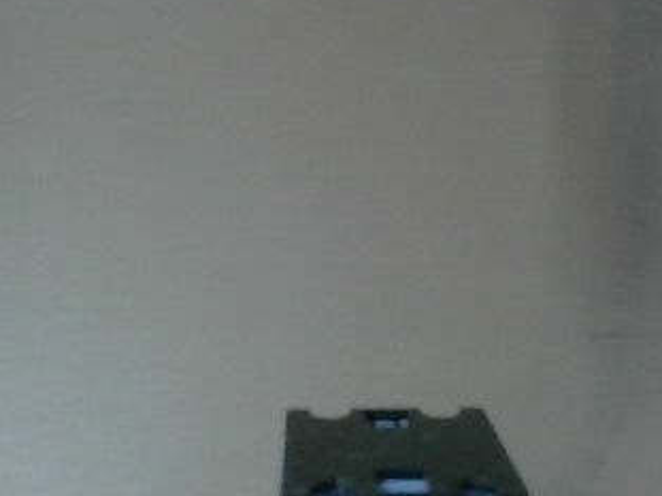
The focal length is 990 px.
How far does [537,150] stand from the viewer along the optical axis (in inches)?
11.92

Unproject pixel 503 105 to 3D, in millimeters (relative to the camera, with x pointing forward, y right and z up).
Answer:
(301, 52, 43)

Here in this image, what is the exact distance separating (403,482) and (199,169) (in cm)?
19.5

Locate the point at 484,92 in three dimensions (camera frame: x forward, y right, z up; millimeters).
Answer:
(301, 46, 47)

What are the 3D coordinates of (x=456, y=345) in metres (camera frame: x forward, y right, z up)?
(0.308, 0.039, -0.031)

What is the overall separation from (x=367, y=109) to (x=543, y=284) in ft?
0.251

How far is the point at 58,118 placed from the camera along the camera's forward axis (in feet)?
0.991

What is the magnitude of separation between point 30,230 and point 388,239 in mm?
111

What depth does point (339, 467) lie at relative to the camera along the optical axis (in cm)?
12.6

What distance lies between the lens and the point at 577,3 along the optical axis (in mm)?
299

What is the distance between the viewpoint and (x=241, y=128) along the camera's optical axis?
30.2 centimetres

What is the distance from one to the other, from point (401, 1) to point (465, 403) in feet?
0.410

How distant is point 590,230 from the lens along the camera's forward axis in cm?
30.5

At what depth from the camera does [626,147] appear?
0.303 m

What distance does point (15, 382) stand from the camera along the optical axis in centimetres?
30.9

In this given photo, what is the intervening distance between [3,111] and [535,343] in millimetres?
179

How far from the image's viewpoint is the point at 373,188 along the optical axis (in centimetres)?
30.4

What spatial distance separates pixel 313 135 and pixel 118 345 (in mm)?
90
